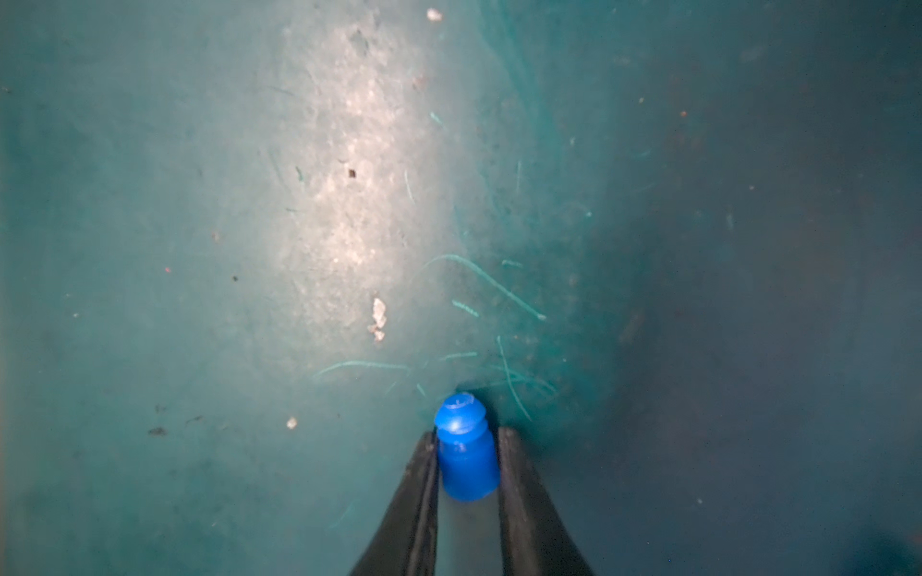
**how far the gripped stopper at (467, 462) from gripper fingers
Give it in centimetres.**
1.1

